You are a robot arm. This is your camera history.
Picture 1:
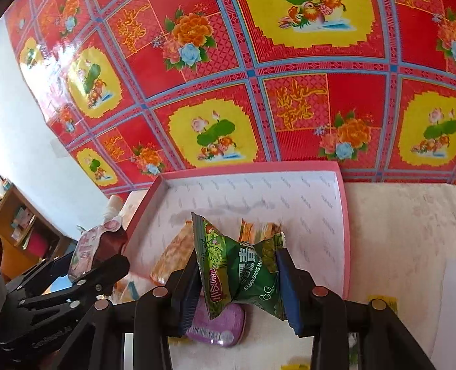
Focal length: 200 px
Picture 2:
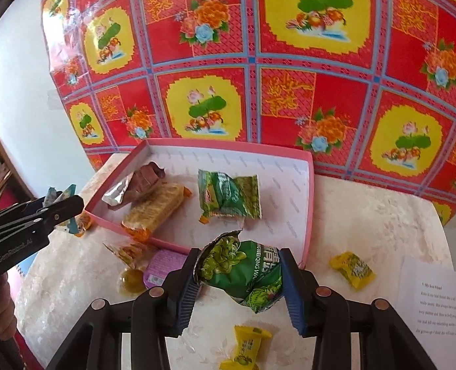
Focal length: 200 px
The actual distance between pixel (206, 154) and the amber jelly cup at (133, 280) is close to 21.7cm.
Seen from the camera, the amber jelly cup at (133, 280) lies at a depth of 17.3cm.
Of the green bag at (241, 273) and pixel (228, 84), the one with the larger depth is pixel (228, 84).
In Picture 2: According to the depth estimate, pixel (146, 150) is 34.4cm from the camera.
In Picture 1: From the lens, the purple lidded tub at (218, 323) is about 15.5cm away.
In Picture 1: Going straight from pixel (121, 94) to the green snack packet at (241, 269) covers 26.8cm.
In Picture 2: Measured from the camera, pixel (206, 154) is 32.3cm away.
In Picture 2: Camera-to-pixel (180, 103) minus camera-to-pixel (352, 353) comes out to 16.9cm.
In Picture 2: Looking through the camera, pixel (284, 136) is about 26.5cm away.
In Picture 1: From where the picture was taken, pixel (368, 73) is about 14.0cm away.
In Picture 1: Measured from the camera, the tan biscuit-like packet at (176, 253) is 20.7cm away.
